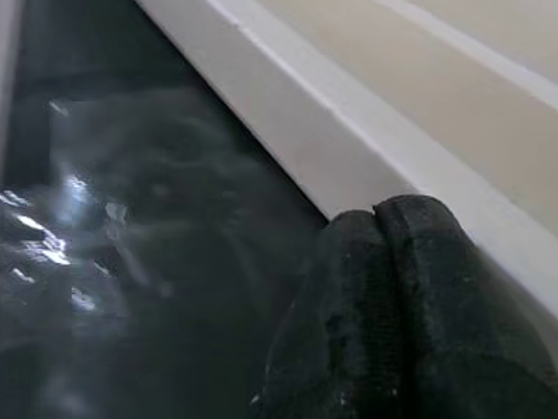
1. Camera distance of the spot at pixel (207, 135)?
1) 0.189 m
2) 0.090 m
1
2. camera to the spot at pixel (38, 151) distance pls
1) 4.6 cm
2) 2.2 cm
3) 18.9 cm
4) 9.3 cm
3
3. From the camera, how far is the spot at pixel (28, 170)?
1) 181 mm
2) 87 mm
1
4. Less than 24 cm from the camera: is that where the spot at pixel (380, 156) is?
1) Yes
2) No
1
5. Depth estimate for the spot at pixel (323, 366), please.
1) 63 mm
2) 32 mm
1
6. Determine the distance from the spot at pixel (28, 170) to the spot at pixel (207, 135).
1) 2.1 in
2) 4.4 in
1
